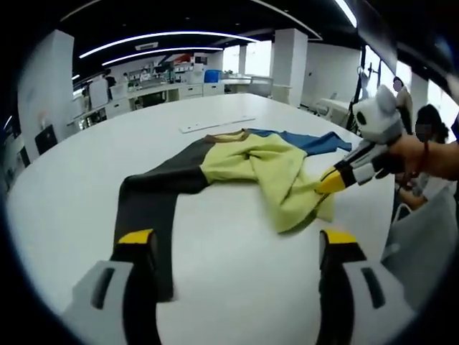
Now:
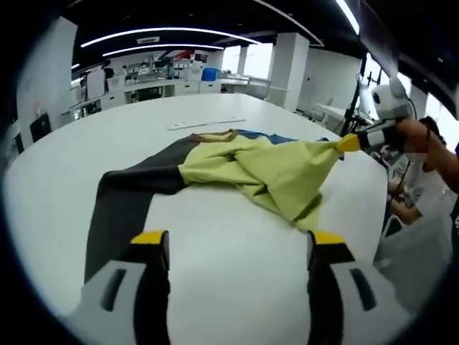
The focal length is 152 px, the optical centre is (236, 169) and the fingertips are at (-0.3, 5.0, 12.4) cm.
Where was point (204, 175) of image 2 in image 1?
[225, 173]
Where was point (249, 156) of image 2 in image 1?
[264, 153]
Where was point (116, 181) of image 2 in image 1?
[139, 184]
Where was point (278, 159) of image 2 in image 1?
[291, 155]
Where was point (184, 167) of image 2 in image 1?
[205, 166]
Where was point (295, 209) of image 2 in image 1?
[310, 203]
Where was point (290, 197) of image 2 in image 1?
[305, 191]
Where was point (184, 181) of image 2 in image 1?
[207, 180]
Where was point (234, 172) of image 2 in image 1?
[254, 169]
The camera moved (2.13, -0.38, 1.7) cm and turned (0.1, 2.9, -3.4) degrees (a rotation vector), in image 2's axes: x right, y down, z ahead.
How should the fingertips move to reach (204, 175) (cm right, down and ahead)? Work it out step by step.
Same point in image 1: (225, 173)
Lens distortion: too large to triangulate
Depth by eye ≈ 25.2 cm
Right of the camera ≈ -5.5 cm
Down from the camera ≈ 0.8 cm
From the fingertips = (right, down, depth) - fingertips = (-5.5, 0.8, 25.2) - (-0.3, 5.0, 12.4) = (-5.2, -4.2, 12.8) cm
Between the fingers? no
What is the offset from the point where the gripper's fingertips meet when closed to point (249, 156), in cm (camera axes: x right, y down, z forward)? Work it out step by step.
Same point in image 1: (264, 153)
Lens distortion: small
Without the rotation = (264, 153) rotated by (-0.1, -2.9, 3.4) degrees = (257, 155)
Shift in x = 257 - 249 = 8 px, too small to triangulate
Depth by eye ≈ 29.0 cm
Right of the camera = (x - centre x) * depth / focal length = (249 - 236) * 29.0 / 152 = 2.5 cm
Down from the camera = (y - centre y) * depth / focal length = (156 - 169) * 29.0 / 152 = -2.5 cm
From the fingertips = (right, down, depth) - fingertips = (2.5, -2.5, 29.0) - (-0.3, 5.0, 12.4) = (2.8, -7.5, 16.6) cm
Between the fingers? no
